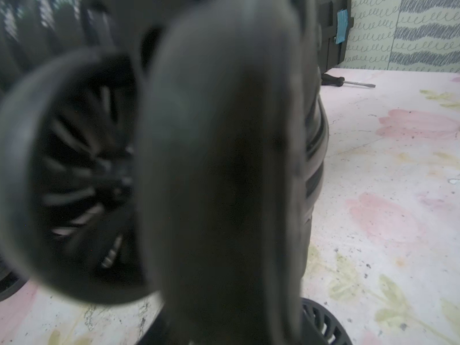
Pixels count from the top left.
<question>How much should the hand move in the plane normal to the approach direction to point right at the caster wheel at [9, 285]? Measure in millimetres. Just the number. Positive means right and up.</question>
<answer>-277, -142</answer>
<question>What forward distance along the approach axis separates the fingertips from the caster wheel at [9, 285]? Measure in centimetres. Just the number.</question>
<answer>9.0</answer>
